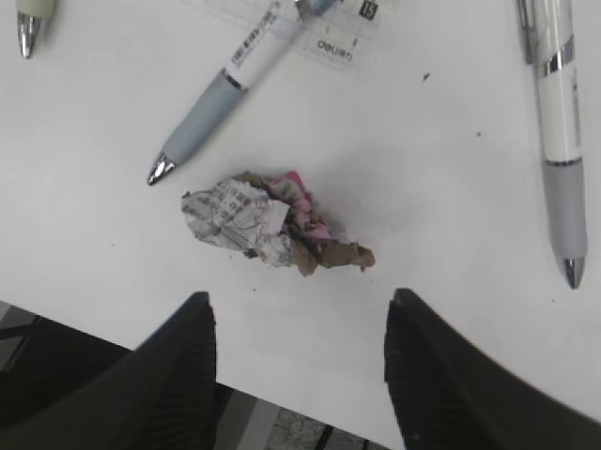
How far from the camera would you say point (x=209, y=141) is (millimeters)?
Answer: 184 mm.
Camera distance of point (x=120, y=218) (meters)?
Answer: 0.201 m.
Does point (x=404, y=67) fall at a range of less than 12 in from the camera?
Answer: Yes.
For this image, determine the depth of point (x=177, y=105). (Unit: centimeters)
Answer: 17.9 cm.
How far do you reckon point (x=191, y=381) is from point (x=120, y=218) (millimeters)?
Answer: 123 mm.
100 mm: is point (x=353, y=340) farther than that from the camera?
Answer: Yes.
